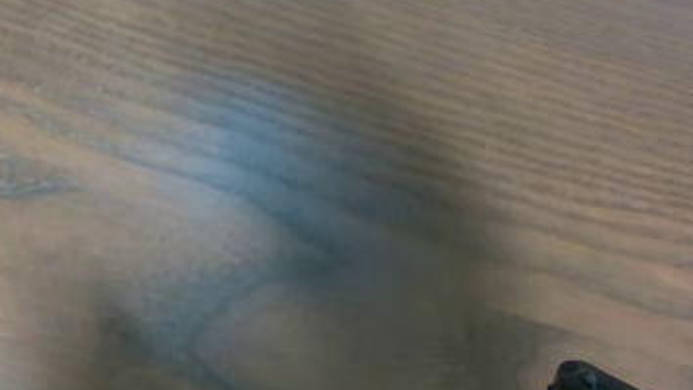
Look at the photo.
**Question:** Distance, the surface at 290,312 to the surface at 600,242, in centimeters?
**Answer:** 11.1 cm

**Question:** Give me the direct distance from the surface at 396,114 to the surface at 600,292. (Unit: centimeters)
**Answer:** Roughly 8.6 cm in a straight line.

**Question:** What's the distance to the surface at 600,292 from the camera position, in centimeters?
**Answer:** The surface at 600,292 sits about 22.2 cm away.

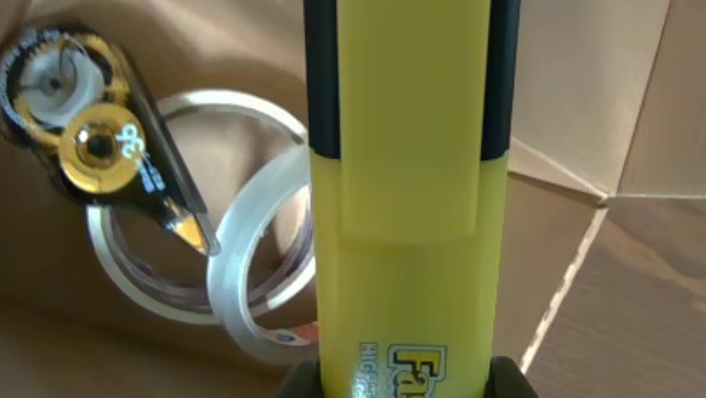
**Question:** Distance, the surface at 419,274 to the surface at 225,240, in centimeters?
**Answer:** 13.8 cm

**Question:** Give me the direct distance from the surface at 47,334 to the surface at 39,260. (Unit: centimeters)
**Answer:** Roughly 2.8 cm in a straight line.

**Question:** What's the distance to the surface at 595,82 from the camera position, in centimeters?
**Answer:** The surface at 595,82 sits about 17.5 cm away.

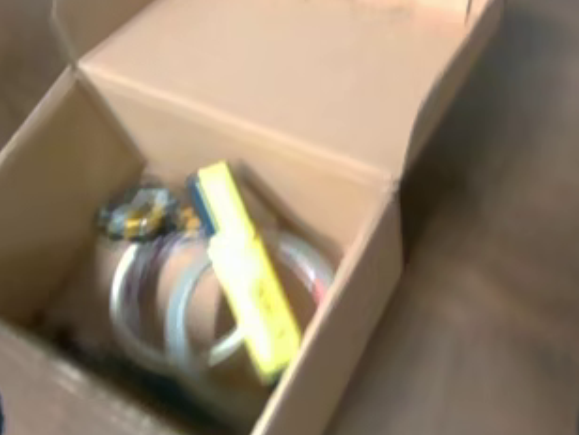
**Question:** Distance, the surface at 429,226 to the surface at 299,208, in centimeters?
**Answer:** 8.1 cm

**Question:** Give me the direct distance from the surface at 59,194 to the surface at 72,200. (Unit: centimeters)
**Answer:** Roughly 1.1 cm in a straight line.

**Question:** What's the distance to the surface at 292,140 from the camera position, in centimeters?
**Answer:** The surface at 292,140 sits about 28.4 cm away.

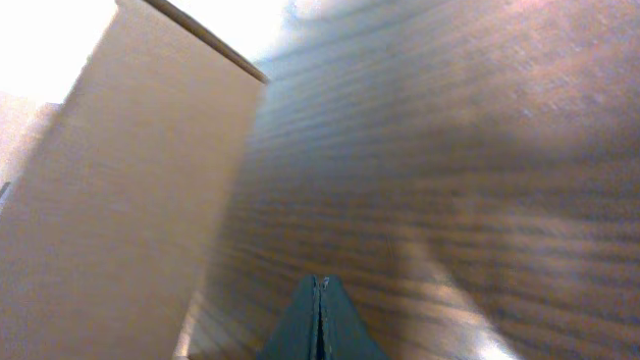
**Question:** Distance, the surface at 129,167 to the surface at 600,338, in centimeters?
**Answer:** 14.4 cm

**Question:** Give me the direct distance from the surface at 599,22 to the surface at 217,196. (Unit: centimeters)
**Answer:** Roughly 13.4 cm in a straight line.

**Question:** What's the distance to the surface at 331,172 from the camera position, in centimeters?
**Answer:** The surface at 331,172 sits about 16.2 cm away.

